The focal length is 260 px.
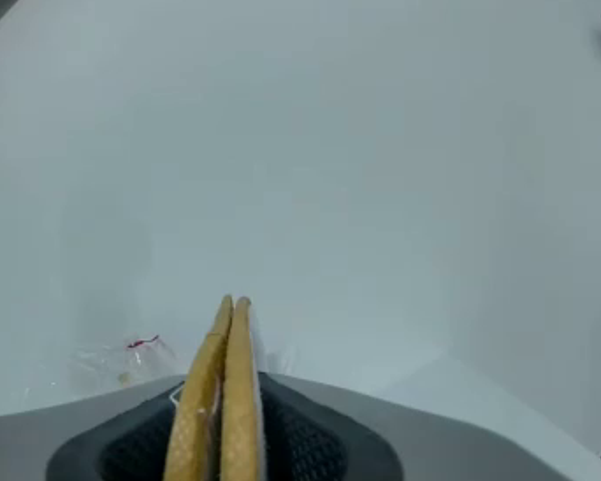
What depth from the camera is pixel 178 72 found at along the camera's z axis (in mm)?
466

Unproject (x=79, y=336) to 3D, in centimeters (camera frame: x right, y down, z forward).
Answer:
(-46.1, 21.2, 42.2)

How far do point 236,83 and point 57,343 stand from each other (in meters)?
0.699

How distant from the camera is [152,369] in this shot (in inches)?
15.67

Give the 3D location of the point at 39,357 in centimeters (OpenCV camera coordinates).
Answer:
(-60.8, 29.2, 40.8)

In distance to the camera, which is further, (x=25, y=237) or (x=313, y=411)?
(x=25, y=237)

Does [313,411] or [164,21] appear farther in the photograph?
[164,21]

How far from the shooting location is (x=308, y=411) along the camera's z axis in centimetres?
7.4

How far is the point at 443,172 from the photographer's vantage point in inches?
18.50

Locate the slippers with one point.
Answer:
(215, 450)

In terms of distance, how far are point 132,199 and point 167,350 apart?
305mm

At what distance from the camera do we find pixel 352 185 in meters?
0.462

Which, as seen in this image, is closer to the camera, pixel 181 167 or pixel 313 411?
pixel 313 411

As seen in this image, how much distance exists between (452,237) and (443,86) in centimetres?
29.5

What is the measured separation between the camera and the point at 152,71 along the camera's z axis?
466mm

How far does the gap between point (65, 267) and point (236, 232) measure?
40.1 cm

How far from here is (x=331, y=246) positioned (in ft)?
1.494

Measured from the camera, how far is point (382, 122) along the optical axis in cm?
47.1
